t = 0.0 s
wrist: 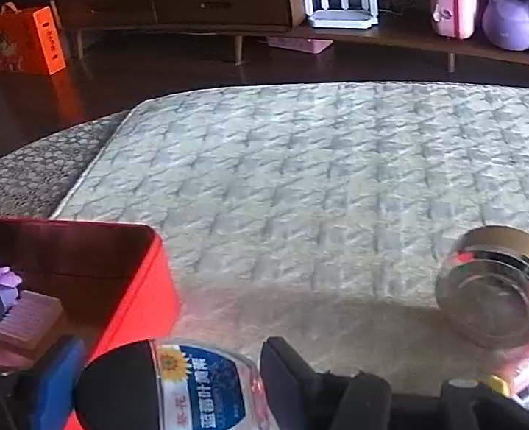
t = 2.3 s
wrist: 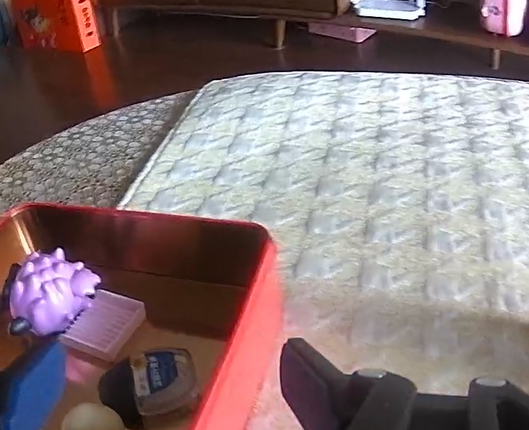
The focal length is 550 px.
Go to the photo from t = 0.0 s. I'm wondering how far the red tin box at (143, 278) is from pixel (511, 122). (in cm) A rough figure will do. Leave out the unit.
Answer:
42
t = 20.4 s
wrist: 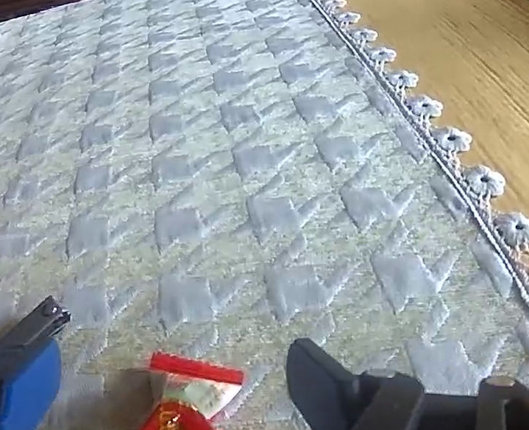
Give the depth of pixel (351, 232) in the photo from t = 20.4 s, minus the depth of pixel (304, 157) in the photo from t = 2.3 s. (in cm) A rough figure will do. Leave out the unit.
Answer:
-24
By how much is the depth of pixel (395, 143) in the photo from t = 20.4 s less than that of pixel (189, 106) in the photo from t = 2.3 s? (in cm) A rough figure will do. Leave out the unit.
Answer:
29
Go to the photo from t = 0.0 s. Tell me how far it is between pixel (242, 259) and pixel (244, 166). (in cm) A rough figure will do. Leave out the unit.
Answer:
13
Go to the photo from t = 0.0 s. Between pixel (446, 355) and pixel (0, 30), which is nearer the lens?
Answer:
pixel (446, 355)
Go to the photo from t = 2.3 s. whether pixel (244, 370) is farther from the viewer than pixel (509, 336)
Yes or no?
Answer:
No.
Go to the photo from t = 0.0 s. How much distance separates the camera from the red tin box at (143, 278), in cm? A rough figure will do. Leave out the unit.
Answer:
31
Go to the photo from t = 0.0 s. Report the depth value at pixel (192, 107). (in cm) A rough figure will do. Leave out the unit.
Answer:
59
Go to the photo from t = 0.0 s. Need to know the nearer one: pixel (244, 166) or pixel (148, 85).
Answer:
pixel (244, 166)
